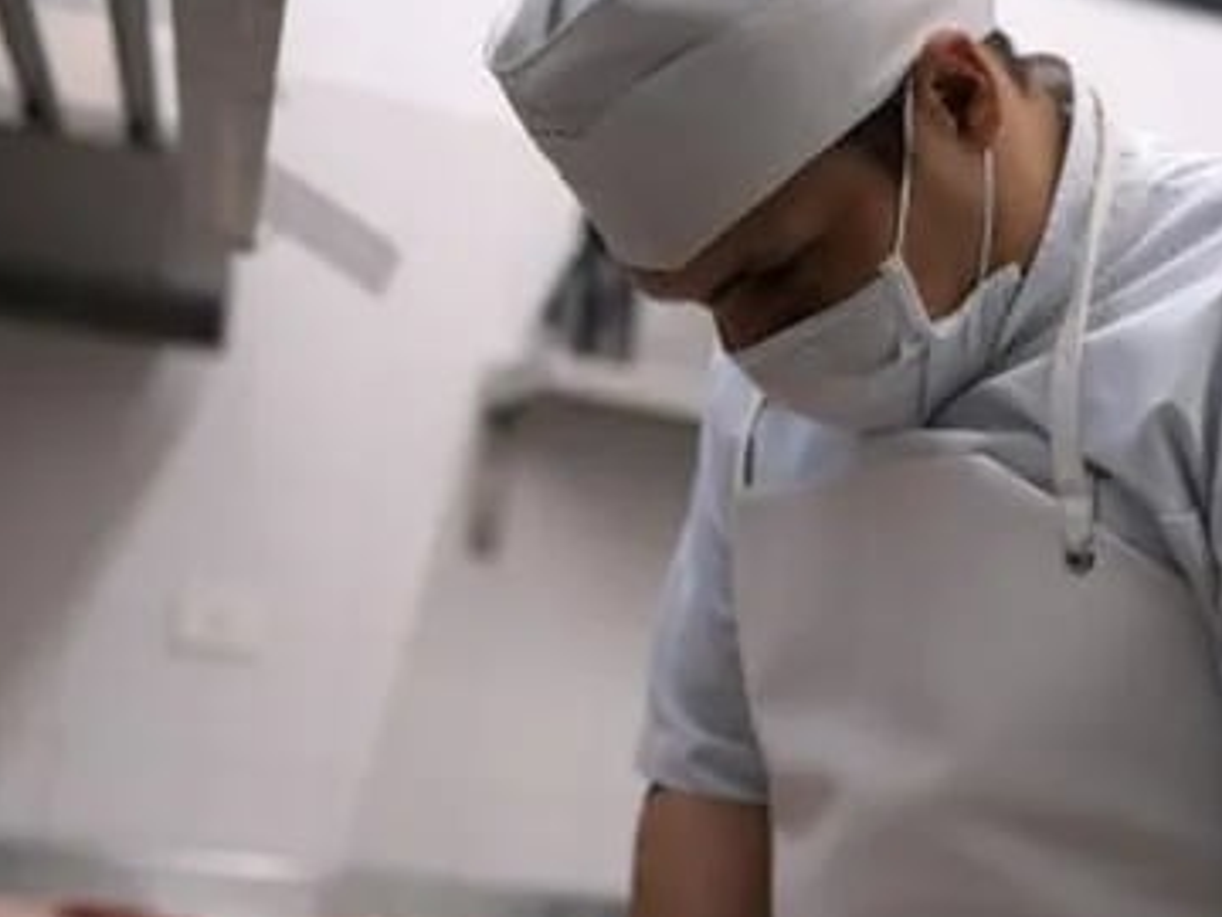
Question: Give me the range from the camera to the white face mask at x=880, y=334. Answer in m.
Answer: The depth is 1.28 m.

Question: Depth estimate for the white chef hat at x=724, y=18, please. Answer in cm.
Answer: Estimated at 119 cm.

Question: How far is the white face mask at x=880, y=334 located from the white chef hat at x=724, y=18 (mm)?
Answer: Estimated: 179 mm.

